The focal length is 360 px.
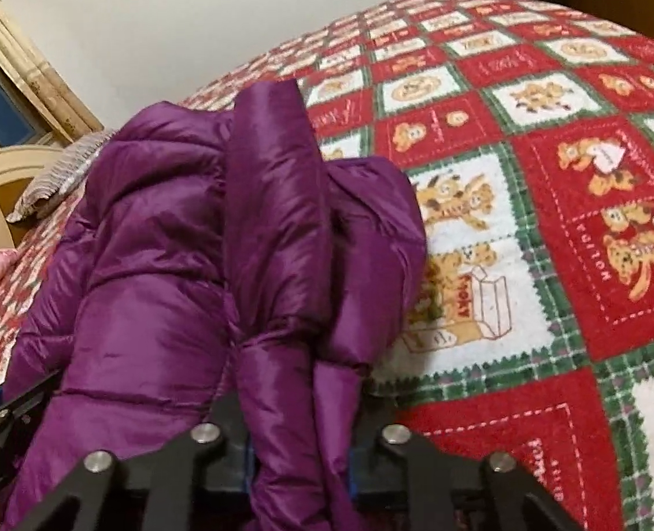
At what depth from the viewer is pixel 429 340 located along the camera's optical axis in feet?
0.443

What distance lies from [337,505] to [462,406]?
57 millimetres

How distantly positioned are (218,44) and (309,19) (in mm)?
552

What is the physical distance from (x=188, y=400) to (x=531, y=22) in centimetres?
55.4

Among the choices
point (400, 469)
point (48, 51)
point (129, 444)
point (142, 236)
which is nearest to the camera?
point (400, 469)

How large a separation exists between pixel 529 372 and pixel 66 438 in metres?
0.166

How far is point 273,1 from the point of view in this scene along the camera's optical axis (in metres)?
1.583

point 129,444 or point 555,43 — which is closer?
point 129,444

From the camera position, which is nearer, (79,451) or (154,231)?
(79,451)

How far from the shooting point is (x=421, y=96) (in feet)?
0.969

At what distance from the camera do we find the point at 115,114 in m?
1.942

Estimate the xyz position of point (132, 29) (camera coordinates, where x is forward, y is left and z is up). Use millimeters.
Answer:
(1586, 1145, 1478)

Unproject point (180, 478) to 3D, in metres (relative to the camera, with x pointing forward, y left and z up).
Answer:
(0.060, 0.030, -0.045)

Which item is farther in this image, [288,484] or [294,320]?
[294,320]

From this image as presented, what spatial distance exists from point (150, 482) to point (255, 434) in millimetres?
30

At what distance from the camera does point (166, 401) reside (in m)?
0.108

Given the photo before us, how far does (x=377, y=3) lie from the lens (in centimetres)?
159.5

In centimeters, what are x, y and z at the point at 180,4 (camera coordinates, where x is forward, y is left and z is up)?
(153.2, 80.4, 154.2)

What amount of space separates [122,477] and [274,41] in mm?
2185

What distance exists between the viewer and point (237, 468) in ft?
0.232

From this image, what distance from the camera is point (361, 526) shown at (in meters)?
0.073

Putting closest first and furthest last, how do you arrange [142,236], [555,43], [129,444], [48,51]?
[129,444], [142,236], [555,43], [48,51]

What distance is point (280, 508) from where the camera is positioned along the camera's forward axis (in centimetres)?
7.1
